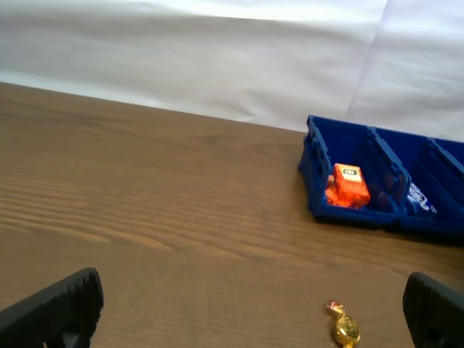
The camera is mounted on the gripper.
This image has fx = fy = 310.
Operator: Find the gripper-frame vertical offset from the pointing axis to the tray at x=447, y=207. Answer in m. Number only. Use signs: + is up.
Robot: -0.153
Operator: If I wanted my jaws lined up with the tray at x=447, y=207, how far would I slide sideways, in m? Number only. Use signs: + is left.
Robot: -0.251
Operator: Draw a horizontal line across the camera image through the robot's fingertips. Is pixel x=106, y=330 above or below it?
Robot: below
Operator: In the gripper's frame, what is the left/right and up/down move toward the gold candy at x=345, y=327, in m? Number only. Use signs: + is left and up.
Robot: [-0.076, -0.157]
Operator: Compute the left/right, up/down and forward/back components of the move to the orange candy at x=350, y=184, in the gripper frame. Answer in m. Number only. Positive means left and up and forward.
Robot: [-0.113, -0.113, 0.285]
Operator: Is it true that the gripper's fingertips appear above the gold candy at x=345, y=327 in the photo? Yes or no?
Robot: yes
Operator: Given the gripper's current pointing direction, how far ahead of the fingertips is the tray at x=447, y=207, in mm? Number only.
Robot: 302
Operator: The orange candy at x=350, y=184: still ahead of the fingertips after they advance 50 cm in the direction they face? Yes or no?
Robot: no
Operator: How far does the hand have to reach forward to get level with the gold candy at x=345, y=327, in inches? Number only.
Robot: 4.4
